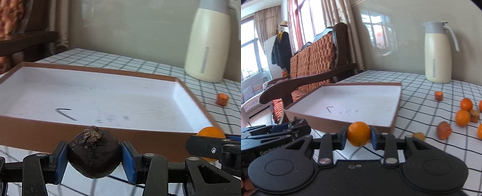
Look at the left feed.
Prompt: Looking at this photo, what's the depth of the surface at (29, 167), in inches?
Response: 3.2 inches

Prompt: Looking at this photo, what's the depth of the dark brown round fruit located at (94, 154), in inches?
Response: 5.0 inches

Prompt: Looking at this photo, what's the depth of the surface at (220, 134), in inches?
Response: 7.2 inches

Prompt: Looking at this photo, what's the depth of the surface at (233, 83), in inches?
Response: 24.3 inches

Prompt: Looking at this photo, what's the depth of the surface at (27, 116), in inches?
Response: 11.2 inches

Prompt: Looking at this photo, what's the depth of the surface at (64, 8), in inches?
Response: 28.8 inches

